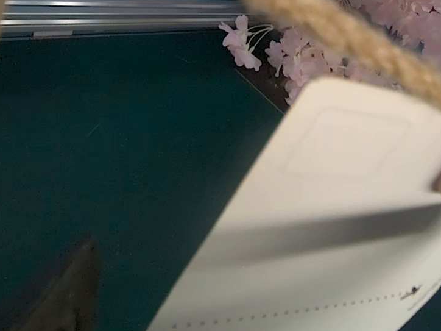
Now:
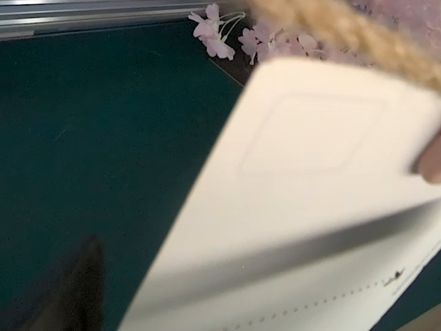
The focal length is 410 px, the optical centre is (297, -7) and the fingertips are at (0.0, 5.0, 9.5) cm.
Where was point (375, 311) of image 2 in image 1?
[390, 325]
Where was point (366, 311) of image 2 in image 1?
[382, 323]
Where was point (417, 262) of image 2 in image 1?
[434, 280]
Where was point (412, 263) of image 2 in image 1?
[429, 280]
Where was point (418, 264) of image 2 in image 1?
[434, 282]
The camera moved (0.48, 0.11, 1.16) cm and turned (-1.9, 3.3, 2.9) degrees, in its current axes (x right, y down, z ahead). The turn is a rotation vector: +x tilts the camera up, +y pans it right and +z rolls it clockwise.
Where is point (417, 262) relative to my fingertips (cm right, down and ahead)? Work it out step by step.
Same point in image 1: (434, 280)
Lens distortion: small, but non-square pixels can throw off triangulation
Depth by eye: about 12.6 cm
Right of the camera: about 3.7 cm
Down from the camera: about 7.7 cm
From the fingertips = (right, down, depth) - fingertips = (3.7, 7.7, 12.6) - (0.0, 5.0, 9.5) = (3.7, 2.7, 3.1) cm
Between the fingers? no
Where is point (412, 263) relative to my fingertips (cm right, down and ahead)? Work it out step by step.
Same point in image 1: (429, 280)
Lens distortion: small, but non-square pixels can throw off triangulation
Depth by eye: about 12.6 cm
Right of the camera: about 3.5 cm
Down from the camera: about 7.7 cm
From the fingertips = (right, down, depth) - fingertips = (3.5, 7.7, 12.6) - (0.0, 5.0, 9.5) = (3.5, 2.7, 3.1) cm
Between the fingers? no
